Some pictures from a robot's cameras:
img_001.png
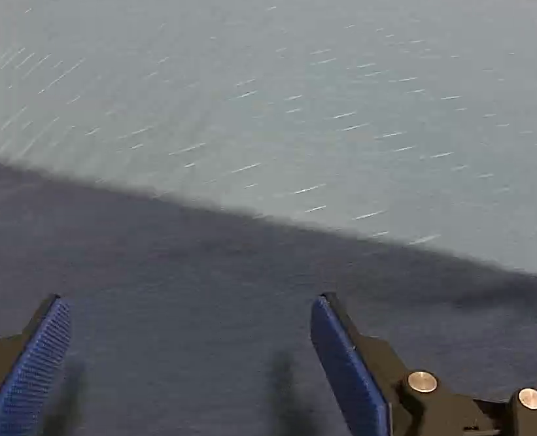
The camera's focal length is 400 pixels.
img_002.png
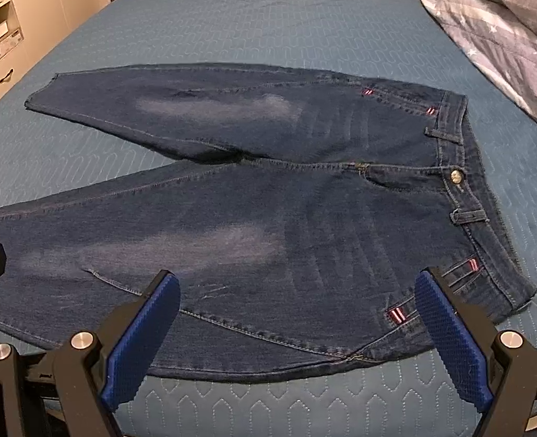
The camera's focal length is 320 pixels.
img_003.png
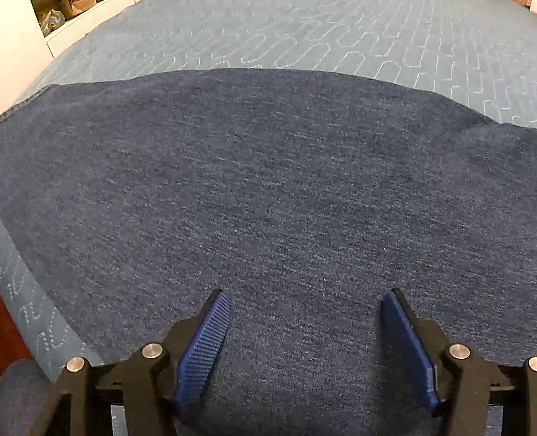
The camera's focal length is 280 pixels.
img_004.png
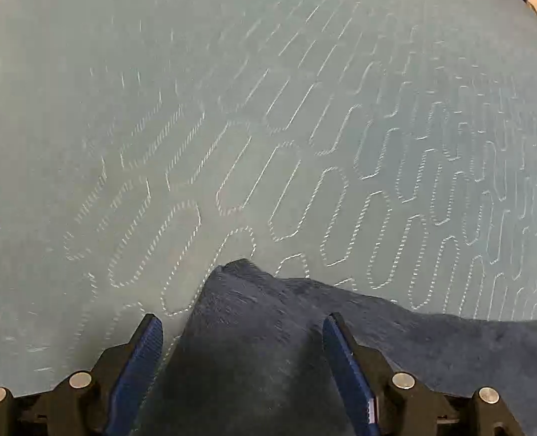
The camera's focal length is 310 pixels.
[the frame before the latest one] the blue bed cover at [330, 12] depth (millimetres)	266
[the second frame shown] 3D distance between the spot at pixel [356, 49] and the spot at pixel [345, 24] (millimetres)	175
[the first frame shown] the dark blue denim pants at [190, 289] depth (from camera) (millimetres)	158
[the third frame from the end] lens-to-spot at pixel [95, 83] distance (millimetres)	618
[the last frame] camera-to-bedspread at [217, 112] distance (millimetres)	131
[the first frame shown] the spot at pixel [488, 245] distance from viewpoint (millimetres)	183
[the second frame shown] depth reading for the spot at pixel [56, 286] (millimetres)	335
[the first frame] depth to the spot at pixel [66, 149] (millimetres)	192
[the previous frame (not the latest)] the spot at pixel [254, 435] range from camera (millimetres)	87
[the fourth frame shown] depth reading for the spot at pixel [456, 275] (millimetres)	125
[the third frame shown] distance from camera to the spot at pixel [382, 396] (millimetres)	89
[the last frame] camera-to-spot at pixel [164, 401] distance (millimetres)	93
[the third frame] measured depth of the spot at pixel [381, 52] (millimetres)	210
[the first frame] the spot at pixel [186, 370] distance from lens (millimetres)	140
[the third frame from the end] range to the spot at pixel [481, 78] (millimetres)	559
